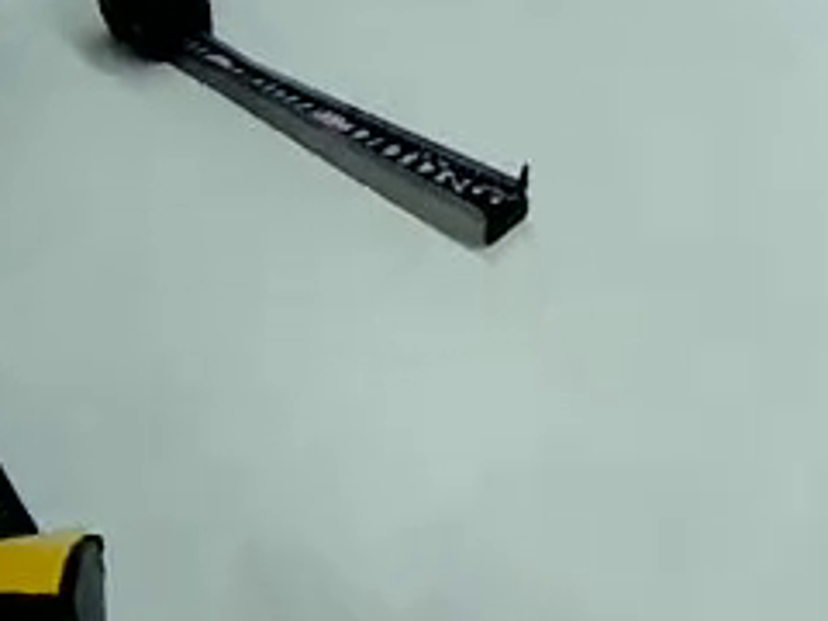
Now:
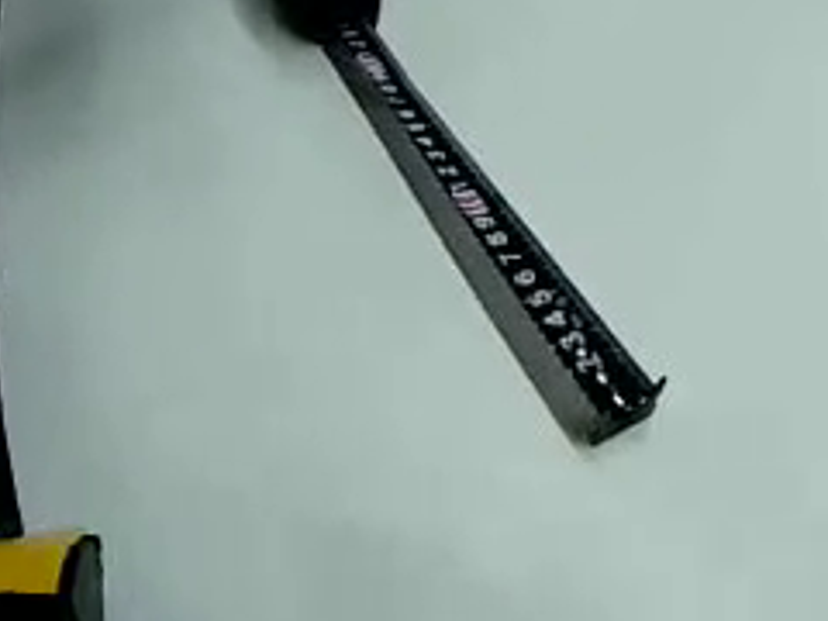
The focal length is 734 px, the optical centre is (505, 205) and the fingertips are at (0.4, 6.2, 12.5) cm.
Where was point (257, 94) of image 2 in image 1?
[122, 107]
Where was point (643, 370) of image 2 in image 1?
[504, 173]
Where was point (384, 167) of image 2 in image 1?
[252, 126]
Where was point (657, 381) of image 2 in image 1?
[519, 177]
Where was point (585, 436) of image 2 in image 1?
[479, 238]
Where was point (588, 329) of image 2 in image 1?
[454, 165]
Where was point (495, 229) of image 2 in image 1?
[357, 128]
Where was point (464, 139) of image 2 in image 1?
[311, 83]
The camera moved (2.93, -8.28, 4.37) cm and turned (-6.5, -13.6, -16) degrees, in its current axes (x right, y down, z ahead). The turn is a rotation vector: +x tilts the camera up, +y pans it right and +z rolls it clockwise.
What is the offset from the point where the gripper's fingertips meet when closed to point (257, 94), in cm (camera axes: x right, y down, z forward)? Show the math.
Match in image 1: (122, 107)
Lens distortion: too large to triangulate
Estimated depth ≈ 33.3 cm
Right of the camera ≈ -11.8 cm
Down from the camera ≈ -5.3 cm
From the fingertips = (right, down, depth) - fingertips = (-11.8, -5.3, 33.3) - (0.4, 6.2, 12.5) = (-12.2, -11.5, 20.8) cm
Between the fingers? no
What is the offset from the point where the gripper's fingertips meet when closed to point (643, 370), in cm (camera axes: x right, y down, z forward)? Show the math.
Match in image 1: (504, 173)
Lens distortion: small
Corrected for the turn = (504, 173) rotated by (6.5, 13.6, 16) degrees = (702, 113)
Parallax in y = 113 - 370 = -257 px
Pixels from centre = 113 - 205 = -92 px
Depth = (focal length * move down - pixels from centre * move ahead) / parallax = (734 * (-8.28) - (-92) * 4.37) / (-257) = (-6077.52 - (-402.04)) / (-257) = -5675.48 / (-257) = 22.1 cm
Right of the camera ≈ 4.3 cm
Down from the camera ≈ 5.1 cm
From the fingertips = (right, down, depth) - fingertips = (4.3, 5.1, 22.1) - (0.4, 6.2, 12.5) = (3.9, -1.1, 9.6) cm
Between the fingers? no
